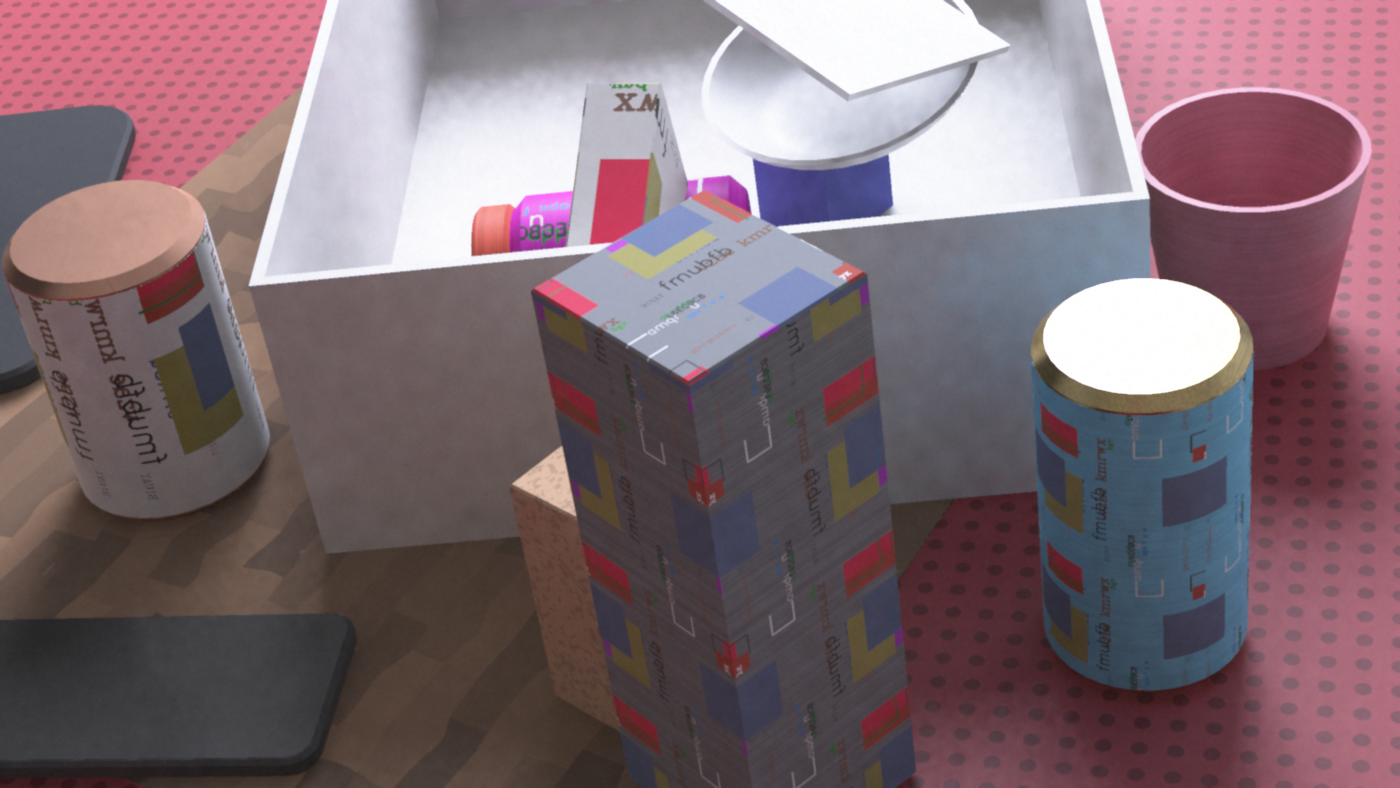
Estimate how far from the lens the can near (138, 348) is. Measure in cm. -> It's roughly 85.7 centimetres from the lens.
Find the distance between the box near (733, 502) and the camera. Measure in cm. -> Close to 64.4 centimetres.
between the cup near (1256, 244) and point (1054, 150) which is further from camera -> Probably point (1054, 150).
